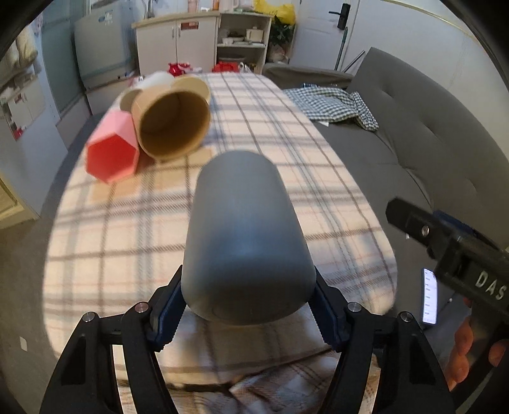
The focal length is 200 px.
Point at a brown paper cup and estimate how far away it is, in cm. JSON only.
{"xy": [173, 123], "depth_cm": 25.1}
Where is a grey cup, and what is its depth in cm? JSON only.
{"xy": [245, 236], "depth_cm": 8.0}
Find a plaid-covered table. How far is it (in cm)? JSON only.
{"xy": [254, 121], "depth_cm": 28.6}
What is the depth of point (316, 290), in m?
0.089
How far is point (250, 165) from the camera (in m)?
0.121
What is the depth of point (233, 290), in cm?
7.7
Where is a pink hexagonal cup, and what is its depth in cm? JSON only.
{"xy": [113, 153], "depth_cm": 16.8}
